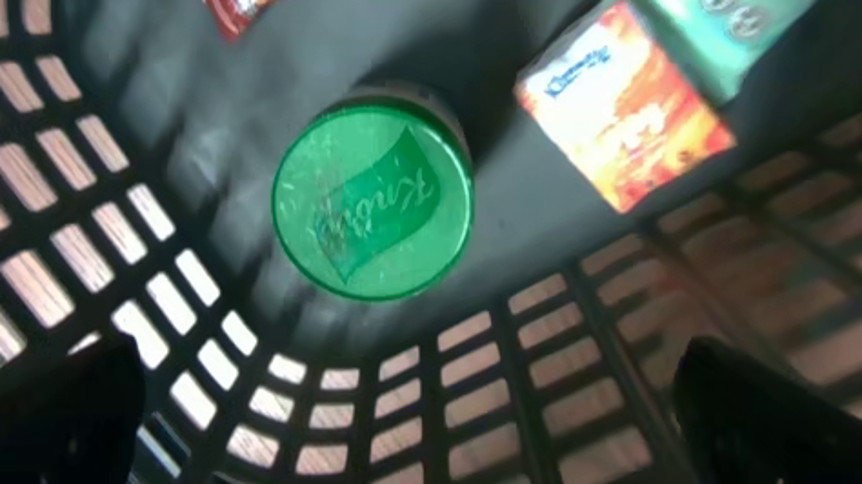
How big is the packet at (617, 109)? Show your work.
True span ≈ 7.2 cm
Endpoints: (561, 36), (671, 178)
Span in the image = √((671 − 561)² + (178 − 36)²) = 180 px
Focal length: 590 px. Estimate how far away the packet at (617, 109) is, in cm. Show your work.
Distance = focal length × true span / span in the image = 590 × 7.2 / 180 = 23.6 cm
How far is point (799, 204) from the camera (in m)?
0.215
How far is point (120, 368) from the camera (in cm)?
9.2
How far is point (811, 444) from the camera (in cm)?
6.4
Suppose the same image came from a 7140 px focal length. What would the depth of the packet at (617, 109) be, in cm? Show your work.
Distance = focal length × true span / span in the image = 7140 × 7.2 / 180 = 285.6 cm
